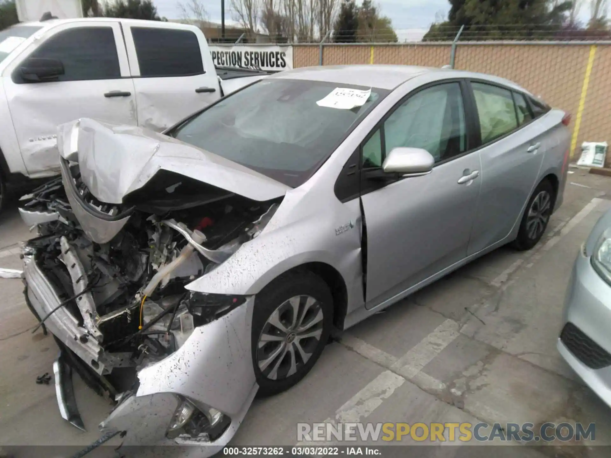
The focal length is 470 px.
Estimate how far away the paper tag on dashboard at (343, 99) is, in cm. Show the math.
Endpoints: (316, 101), (365, 103)
True span ≈ 31.0 cm
Span in pixels = √((365 − 316)² + (103 − 101)²) = 49 px
Depth = focal length × true span ÷ span in pixels = 470 × 31.0 ÷ 49 = 297.3 cm
